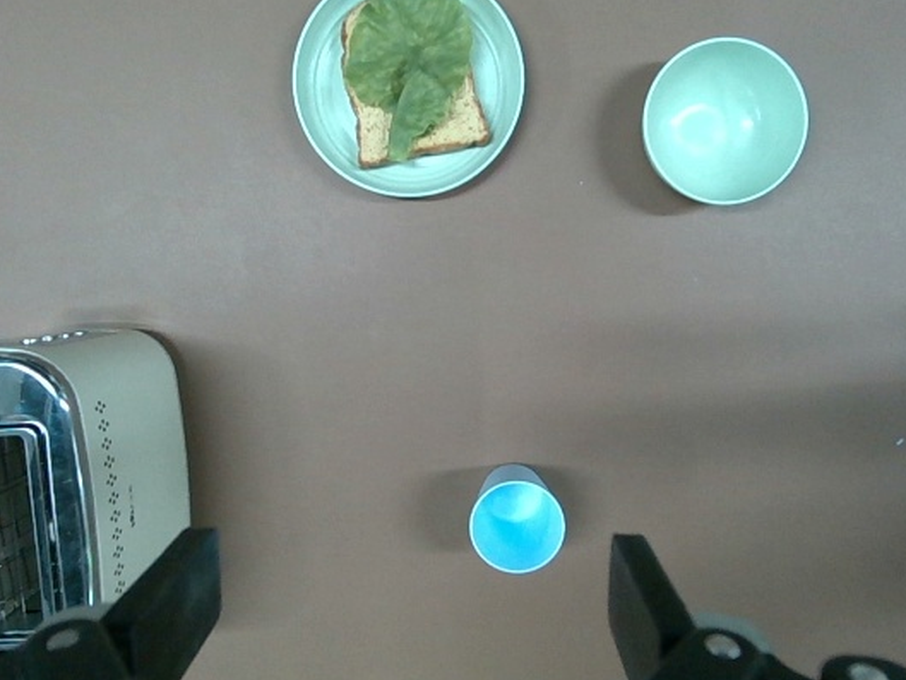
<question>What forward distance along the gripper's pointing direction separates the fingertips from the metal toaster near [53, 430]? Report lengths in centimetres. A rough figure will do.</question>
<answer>Something like 27 cm.</answer>
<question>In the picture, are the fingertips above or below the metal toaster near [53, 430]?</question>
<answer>The fingertips appear below the metal toaster near [53, 430] in the picture.</answer>
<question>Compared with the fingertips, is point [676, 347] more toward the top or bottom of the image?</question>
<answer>Point [676, 347] is closer to the top edge than the fingertips.</answer>
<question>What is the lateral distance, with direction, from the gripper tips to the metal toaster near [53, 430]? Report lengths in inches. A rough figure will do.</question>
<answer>My estimate is 10 in left.</answer>
